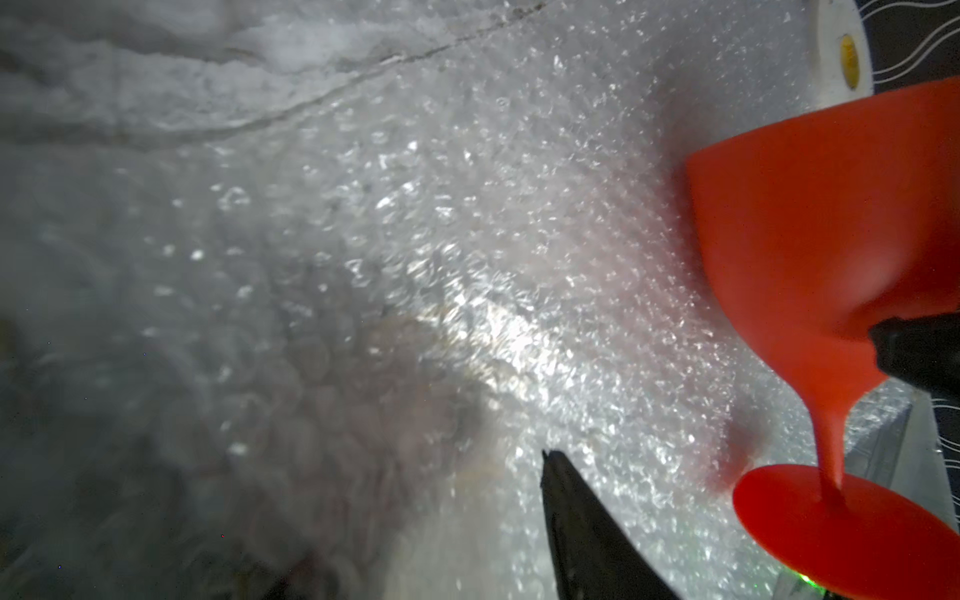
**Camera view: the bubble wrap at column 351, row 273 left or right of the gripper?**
left

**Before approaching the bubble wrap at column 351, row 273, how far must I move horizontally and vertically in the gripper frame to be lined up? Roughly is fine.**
left: 3 cm and up: 5 cm

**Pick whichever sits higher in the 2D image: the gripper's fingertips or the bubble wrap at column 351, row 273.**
the bubble wrap at column 351, row 273

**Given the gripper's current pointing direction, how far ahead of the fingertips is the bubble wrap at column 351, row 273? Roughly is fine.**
~2 cm

